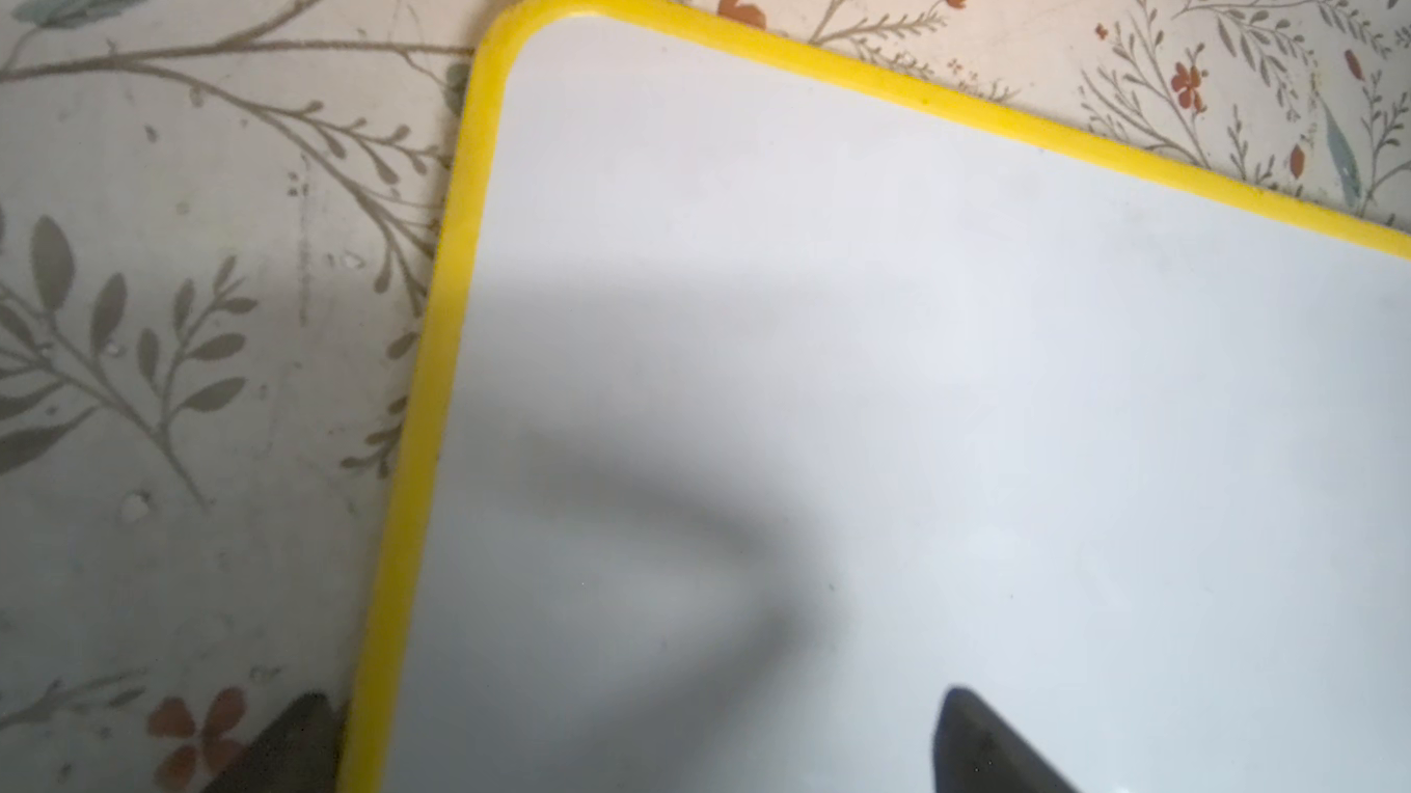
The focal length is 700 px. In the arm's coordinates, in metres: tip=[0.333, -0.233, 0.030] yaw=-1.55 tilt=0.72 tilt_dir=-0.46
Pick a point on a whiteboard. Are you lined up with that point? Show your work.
Whiteboard: at (892, 399)
Going straight down, the gripper lands at: (594, 690)
Gap right in the image ≈ 0.055 m
Gap up in the image ≈ 0.043 m
Image right, in the arm's axes = (cos(yaw), sin(yaw)) = (cos(-1.55), sin(-1.55)) = (0.021, -1.000)
Image up, in the arm's axes = (-sin(yaw), cos(yaw)) = (1.000, 0.021)
Move = gap right × image right + gap up × image up = 0.055 × (0.021, -1.000) + 0.043 × (1.000, 0.021) = (0.044, -0.054) m
Goal = tip + move = (0.333, -0.233) + (0.044, -0.054) = (0.377, -0.287) m
Distance to move = √(0.044² + (-0.054)²) = 0.070 m
Lined up (within 0.02 m)? 0.070 ≥ 0.02, so no
